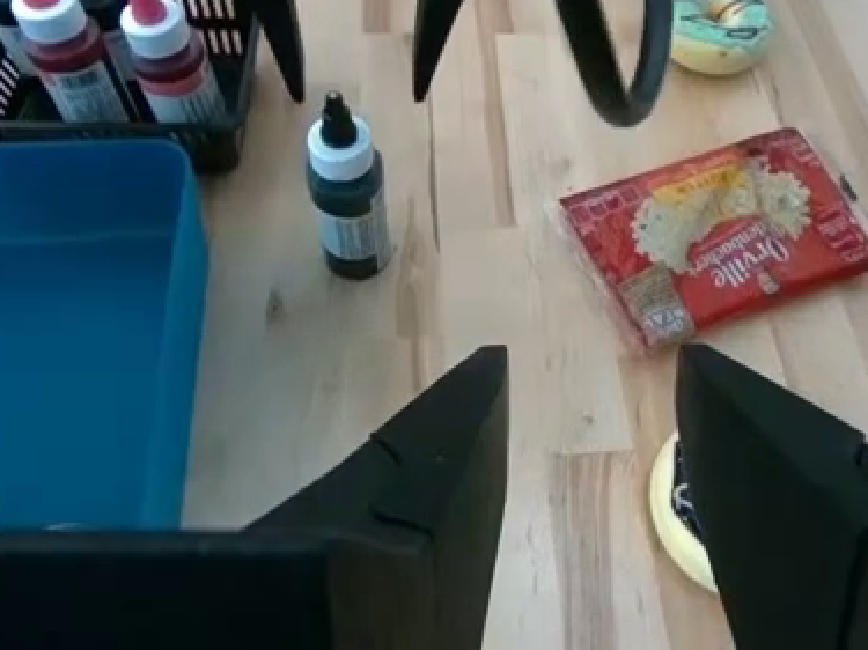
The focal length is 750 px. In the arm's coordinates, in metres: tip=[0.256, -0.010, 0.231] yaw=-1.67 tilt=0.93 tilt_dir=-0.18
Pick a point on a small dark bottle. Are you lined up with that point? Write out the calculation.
Small dark bottle: at (346, 163)
Going straight down, the gripper lands at: (494, 600)
Error right in the picture ≈ -0.072 m
Error up in the picture ≈ 0.157 m
Picture right, in the arm's axes = (cos(yaw), sin(yaw)) = (cos(-1.67), sin(-1.67)) = (-0.099, -0.995)
Picture up, in the arm's axes = (-sin(yaw), cos(yaw)) = (0.995, -0.099)
Move = error right × picture right + error up × picture up = -0.072 × (-0.099, -0.995) + 0.157 × (0.995, -0.099) = (0.163, 0.056) m
Target = tip + move = (0.256, -0.010) + (0.163, 0.056) = (0.419, 0.046) m
Distance to move = √(0.163² + 0.056²) = 0.172 m
Lined up (within 0.02 m)? 0.172 ≥ 0.02, so no
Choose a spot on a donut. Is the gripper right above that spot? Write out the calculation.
Donut: at (721, 12)
Going straight down, the gripper lands at: (494, 600)
Error right in the picture ≈ 0.142 m
Error up in the picture ≈ 0.353 m
Picture right, in the arm's axes = (cos(yaw), sin(yaw)) = (cos(-1.67), sin(-1.67)) = (-0.099, -0.995)
Picture up, in the arm's axes = (-sin(yaw), cos(yaw)) = (0.995, -0.099)
Move = error right × picture right + error up × picture up = 0.142 × (-0.099, -0.995) + 0.353 × (0.995, -0.099) = (0.337, -0.176) m
Target = tip + move = (0.256, -0.010) + (0.337, -0.176) = (0.593, -0.186) m
Distance to move = √(0.337² + (-0.176)²) = 0.380 m
Lined up (within 0.02 m)? 0.380 ≥ 0.02, so no
